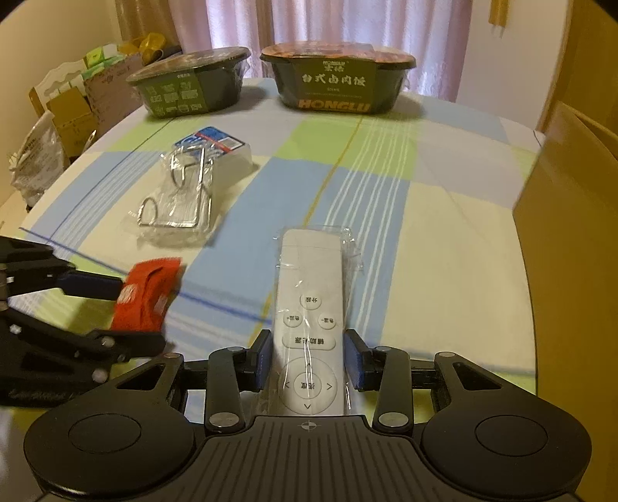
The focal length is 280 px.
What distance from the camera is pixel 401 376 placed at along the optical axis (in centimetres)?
7.4

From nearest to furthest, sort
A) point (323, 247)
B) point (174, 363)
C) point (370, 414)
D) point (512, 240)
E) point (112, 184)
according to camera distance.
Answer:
point (174, 363), point (370, 414), point (323, 247), point (512, 240), point (112, 184)

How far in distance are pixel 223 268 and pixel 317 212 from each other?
0.089 meters

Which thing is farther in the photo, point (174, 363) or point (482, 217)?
point (482, 217)

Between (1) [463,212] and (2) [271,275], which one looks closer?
(2) [271,275]

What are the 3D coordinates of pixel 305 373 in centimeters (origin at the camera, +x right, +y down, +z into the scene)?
(-0.1, 4.8, 12.5)

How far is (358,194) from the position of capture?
0.249 meters

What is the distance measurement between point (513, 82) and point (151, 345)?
0.820 m

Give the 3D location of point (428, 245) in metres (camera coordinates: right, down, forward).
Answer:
(0.093, -0.017, 0.212)

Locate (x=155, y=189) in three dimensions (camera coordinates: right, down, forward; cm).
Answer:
(-16.3, -8.3, 26.9)

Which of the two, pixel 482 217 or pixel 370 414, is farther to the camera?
pixel 482 217

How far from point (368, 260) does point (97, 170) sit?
1.236 ft

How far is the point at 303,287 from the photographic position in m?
0.151

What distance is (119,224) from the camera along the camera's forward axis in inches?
9.43

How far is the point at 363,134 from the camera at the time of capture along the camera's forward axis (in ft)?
1.032

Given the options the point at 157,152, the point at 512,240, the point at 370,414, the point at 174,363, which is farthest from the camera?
the point at 157,152

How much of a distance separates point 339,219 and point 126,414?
0.668 ft

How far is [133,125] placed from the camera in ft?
1.269

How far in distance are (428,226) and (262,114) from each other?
27.9 cm

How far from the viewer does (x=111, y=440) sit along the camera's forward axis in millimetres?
42

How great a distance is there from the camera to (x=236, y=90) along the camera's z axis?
37.2 centimetres

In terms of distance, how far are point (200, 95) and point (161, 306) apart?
12.82 inches

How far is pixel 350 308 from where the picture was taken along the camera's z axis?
0.597 feet
